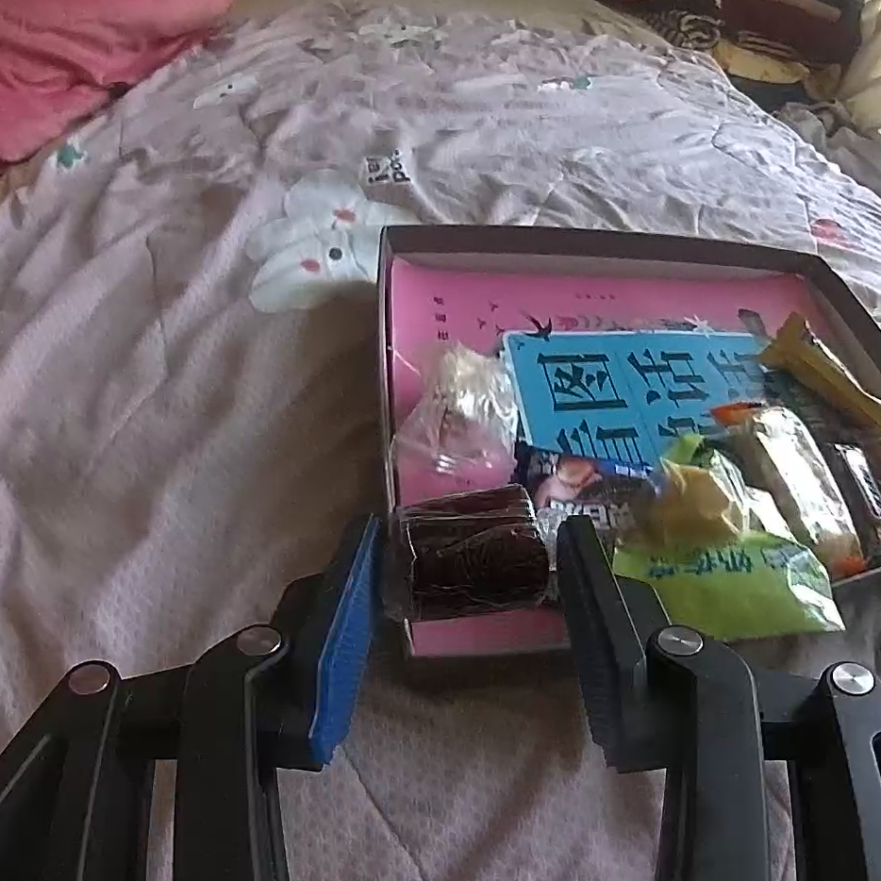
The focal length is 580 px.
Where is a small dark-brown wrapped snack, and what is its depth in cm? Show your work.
Pixel: (472, 558)
Endpoints: (390, 565), (543, 542)
Size in pixels = sqrt((543 - 390)^2 + (565 - 542)^2) = 155 px
Physical size: about 3.1 cm
Depth = focal length * physical size / size in pixels = 580 * 3.1 / 155 = 11.6 cm
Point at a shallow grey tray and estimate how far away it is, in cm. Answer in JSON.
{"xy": [588, 241], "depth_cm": 33.1}
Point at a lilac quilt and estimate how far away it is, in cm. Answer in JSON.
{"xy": [111, 396], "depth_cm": 23.2}
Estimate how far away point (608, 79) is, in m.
0.696
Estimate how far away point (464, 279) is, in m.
0.319
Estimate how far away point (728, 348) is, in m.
0.313
